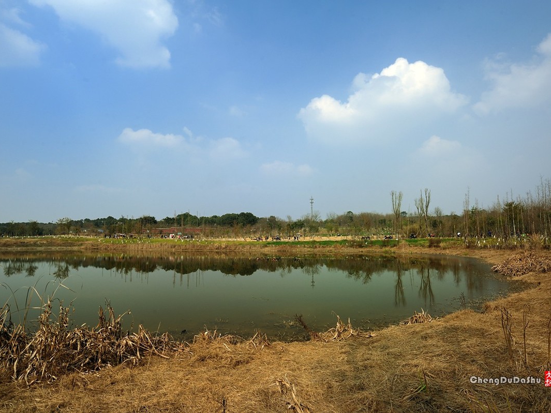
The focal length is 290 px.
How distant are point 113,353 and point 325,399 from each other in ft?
13.1

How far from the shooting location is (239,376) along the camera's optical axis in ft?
15.4

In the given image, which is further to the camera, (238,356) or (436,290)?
(436,290)

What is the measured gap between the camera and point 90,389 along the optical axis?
433cm

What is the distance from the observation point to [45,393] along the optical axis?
164 inches

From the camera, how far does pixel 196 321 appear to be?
9795 mm

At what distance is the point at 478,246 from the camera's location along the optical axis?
32.4 m

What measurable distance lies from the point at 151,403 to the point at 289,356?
8.57 feet

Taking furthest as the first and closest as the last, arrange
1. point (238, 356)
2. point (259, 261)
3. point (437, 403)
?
1. point (259, 261)
2. point (238, 356)
3. point (437, 403)

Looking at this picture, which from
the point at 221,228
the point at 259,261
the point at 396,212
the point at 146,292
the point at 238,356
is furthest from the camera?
the point at 221,228

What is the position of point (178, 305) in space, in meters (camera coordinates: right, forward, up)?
(-3.97, 11.91, -4.08)

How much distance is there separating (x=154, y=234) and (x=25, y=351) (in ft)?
228

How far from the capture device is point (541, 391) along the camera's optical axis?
3385 millimetres

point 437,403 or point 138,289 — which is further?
point 138,289

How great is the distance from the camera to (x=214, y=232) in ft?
203

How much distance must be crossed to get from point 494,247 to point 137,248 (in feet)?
150

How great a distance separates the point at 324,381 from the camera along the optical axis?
4.28m

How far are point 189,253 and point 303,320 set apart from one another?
33.6 metres

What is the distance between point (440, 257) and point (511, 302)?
2346 cm

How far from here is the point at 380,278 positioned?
61.7ft

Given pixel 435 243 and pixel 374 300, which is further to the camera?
pixel 435 243

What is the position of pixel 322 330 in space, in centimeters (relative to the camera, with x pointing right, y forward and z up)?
(140, 866, -372)

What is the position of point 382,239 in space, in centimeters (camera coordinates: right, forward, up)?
(1762, 4772, -548)
